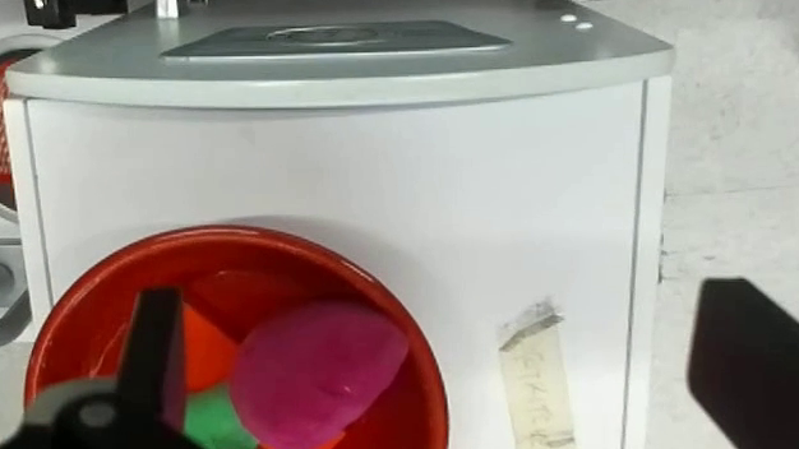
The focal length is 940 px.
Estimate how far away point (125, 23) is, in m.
0.51
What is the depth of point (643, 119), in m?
0.35
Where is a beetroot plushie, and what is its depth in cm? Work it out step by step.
Position in the image: (321, 374)
Opposite edges: (245, 429), (376, 309)
Size in the image = √((376 - 245)² + (429 - 309)²) = 178 px
Physical size ≈ 6.6 cm
Depth = focal length · physical size / size in the image = 940 · 6.6 / 178 = 34.9 cm
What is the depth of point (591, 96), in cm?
35.2
